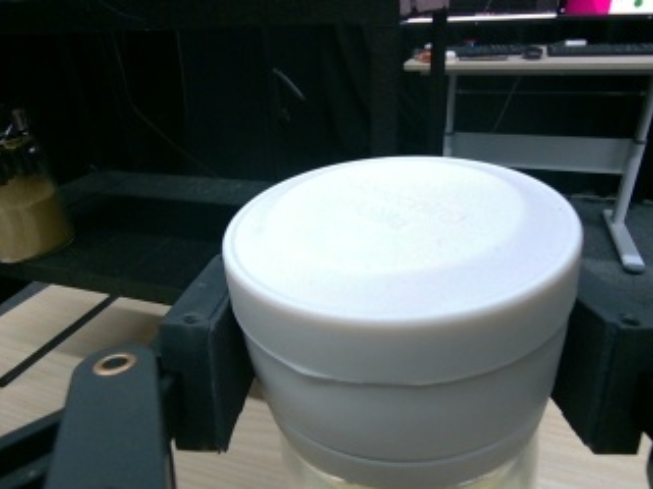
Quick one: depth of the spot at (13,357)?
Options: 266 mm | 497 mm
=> 497 mm
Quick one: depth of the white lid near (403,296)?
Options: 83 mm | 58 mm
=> 58 mm
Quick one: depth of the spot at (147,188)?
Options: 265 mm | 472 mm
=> 472 mm
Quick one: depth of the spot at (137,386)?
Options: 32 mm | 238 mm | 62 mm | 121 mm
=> 62 mm
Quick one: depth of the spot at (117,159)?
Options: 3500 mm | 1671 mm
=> 1671 mm
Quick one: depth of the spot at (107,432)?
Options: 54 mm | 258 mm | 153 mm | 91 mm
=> 54 mm
